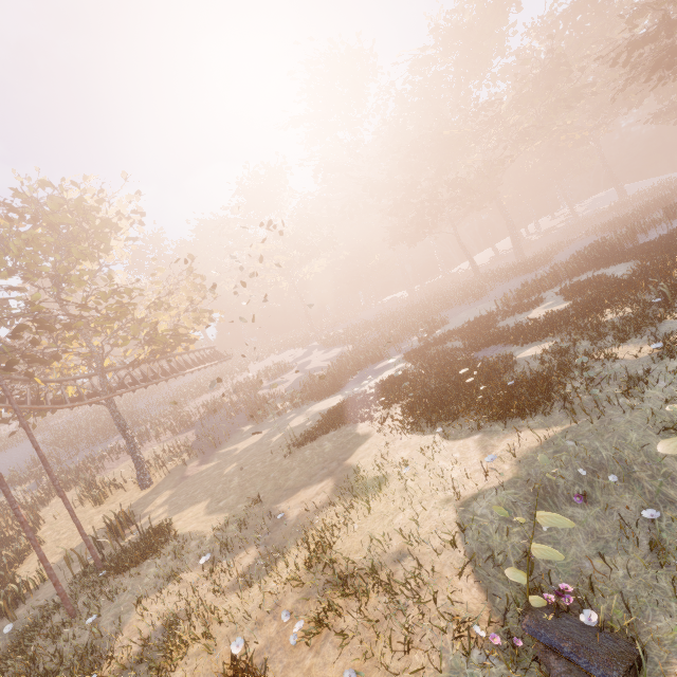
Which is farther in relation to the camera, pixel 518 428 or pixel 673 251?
pixel 673 251

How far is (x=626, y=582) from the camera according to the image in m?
4.91

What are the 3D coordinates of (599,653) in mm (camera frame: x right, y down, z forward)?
(3029, 3655, 3932)

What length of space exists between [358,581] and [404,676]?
1.82 metres

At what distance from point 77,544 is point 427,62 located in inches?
2386

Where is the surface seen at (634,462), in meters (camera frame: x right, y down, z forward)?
(5.22, 2.20, 5.98)

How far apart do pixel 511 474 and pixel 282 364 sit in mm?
35792

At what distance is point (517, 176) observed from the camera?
65312 mm

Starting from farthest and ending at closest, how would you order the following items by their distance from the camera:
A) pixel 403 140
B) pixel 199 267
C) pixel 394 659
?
1. pixel 199 267
2. pixel 403 140
3. pixel 394 659

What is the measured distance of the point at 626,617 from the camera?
4.50m

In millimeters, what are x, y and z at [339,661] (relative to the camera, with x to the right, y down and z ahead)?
(9, 5247, 5496)

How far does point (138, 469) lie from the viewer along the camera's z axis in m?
22.0

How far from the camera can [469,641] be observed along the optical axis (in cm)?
456

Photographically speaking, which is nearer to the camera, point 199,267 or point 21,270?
point 21,270

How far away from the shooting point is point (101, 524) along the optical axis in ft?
63.8

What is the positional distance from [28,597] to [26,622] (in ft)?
9.75

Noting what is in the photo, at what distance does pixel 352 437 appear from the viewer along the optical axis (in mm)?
13750

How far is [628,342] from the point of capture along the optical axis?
973 centimetres

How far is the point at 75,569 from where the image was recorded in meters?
14.6

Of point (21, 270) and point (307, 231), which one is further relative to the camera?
point (307, 231)

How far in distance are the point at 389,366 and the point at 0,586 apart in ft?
77.7

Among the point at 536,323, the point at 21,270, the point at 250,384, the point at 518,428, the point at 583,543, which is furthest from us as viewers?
the point at 250,384

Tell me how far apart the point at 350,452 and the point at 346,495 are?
2.67 meters
